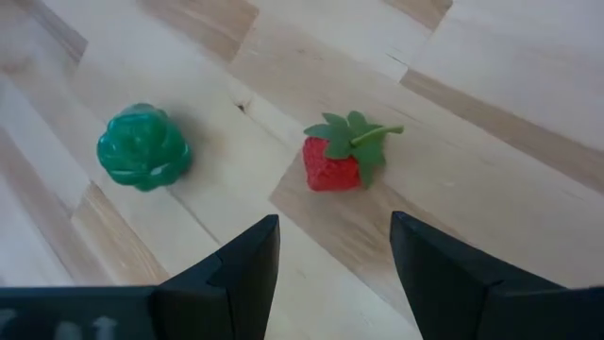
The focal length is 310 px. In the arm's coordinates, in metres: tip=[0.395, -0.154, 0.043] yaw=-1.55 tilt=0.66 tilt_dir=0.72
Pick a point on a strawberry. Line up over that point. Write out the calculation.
Strawberry: at (331, 162)
Where the gripper would land: (369, 223)
Error right in the picture ≈ -0.007 m
Error up in the picture ≈ 0.027 m
Picture right, in the arm's axes = (cos(yaw), sin(yaw)) = (cos(-1.55), sin(-1.55)) = (0.021, -1.000)
Picture up, in the arm's axes = (-sin(yaw), cos(yaw)) = (1.000, 0.021)
Move = error right · picture right + error up · picture up = -0.007 · (0.021, -1.000) + 0.027 · (1.000, 0.021) = (0.027, 0.008) m
New position = tip + move = (0.395, -0.154) + (0.027, 0.008) = (0.422, -0.146) m
Distance to move = √(0.027² + 0.008²) = 0.028 m
Already lined up (within 0.02 m)? 0.028 ≥ 0.02, so no
